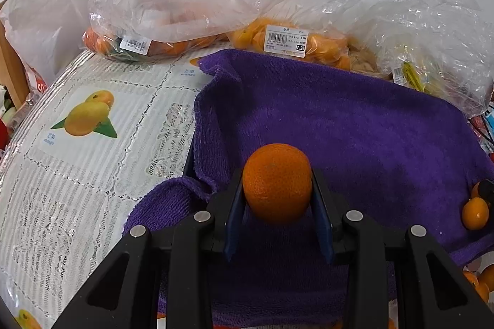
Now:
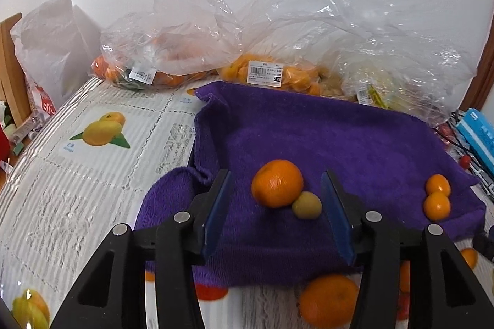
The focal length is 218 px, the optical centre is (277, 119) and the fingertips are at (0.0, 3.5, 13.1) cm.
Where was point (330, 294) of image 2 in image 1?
out of view
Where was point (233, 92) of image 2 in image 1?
[247, 62]
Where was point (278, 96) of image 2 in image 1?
[302, 68]
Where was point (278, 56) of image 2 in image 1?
[302, 21]
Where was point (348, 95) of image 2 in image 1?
[383, 72]
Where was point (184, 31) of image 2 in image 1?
out of view
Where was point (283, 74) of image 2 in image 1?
[308, 43]
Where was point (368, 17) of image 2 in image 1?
out of view
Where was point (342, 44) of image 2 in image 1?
[379, 13]
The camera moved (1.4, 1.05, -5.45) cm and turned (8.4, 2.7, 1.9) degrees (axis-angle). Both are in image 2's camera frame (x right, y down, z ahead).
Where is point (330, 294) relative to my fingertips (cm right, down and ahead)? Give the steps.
Match in image 1: out of view, so can't triangulate
Estimated depth ≈ 10.0 cm
Right of the camera ≈ 3.3 cm
Down from the camera ≈ 10.8 cm
Offset = (right, down, depth) - fingertips = (3.3, 10.8, 10.0) - (0.0, 3.5, 13.1) = (3.3, 7.3, -3.1) cm
Between the fingers? no
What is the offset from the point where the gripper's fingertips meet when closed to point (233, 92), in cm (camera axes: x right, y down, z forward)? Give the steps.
Match in image 1: (247, 62)
Lens distortion: small
With the camera's turn undone = (247, 62) rotated by (-8.4, -2.7, -1.9) degrees = (236, 96)
Shift in y = 96 - 92 = 4 px, too small to triangulate
Estimated depth ≈ 26.5 cm
Right of the camera ≈ -5.5 cm
Down from the camera ≈ -3.4 cm
Offset = (right, down, depth) - fingertips = (-5.5, -3.4, 26.5) - (0.0, 3.5, 13.1) = (-5.5, -6.9, 13.4) cm
Between the fingers? no
